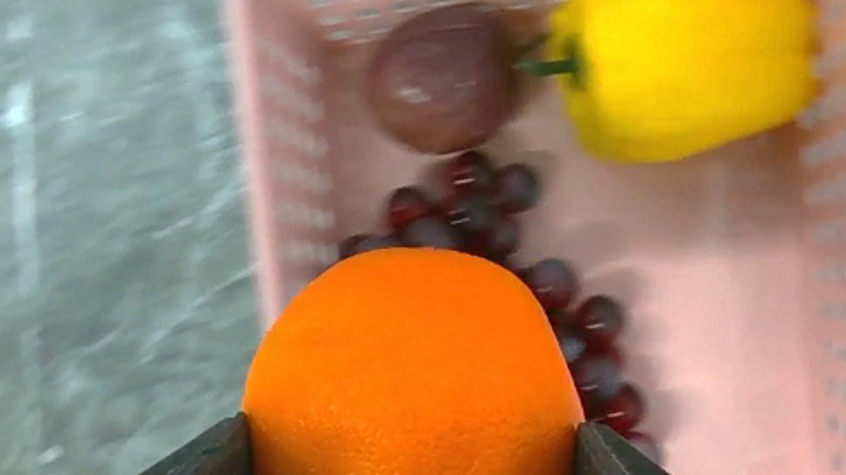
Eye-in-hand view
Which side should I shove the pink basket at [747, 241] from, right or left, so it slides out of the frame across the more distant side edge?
right
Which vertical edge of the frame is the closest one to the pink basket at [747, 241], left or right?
right
